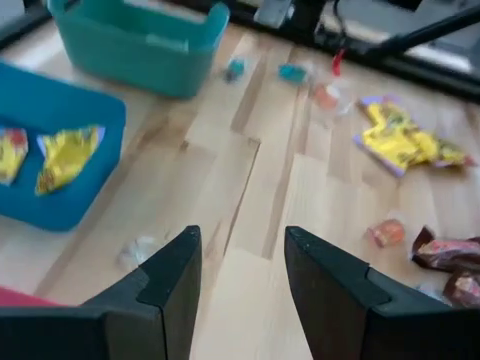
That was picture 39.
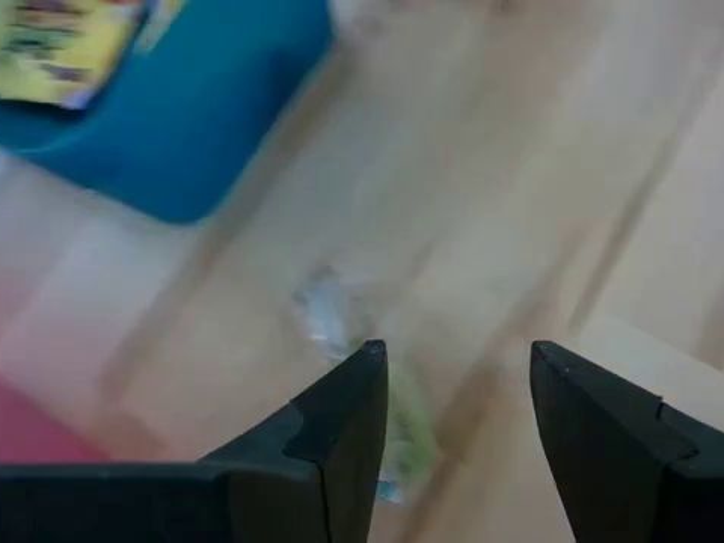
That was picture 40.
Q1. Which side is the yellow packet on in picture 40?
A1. left

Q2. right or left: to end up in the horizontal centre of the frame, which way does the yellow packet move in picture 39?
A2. right

